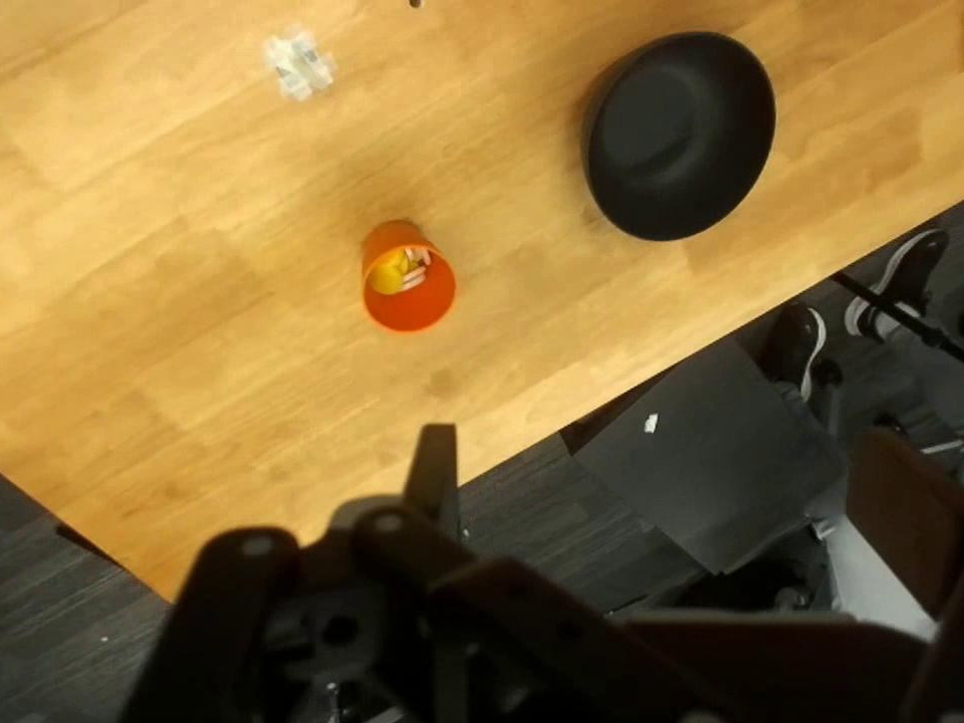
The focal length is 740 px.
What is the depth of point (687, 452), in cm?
127.4
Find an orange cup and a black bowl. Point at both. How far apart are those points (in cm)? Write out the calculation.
Orange cup: pixel (417, 307), depth ~ 62.0 cm
Black bowl: pixel (680, 136), depth ~ 66.9 cm
Gap across the image ~ 28.2 cm
Depth gap = 66.9 - 62.0 = 4.9 cm
Straight-line distance = sqrt(gap across the image**2 + depth gap**2) = sqrt(28.2**2 + 4.9**2) = 28.6 cm
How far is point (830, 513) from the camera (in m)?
1.494
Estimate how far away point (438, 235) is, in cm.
66.1
